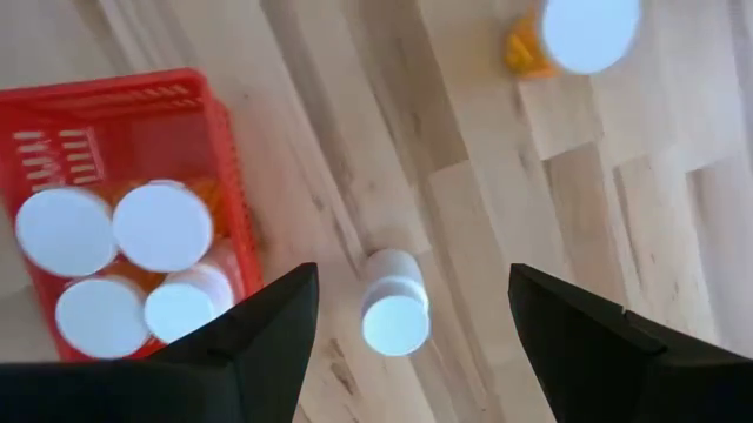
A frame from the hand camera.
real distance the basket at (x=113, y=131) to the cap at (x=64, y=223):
0.080 m
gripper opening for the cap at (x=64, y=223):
0.045 m
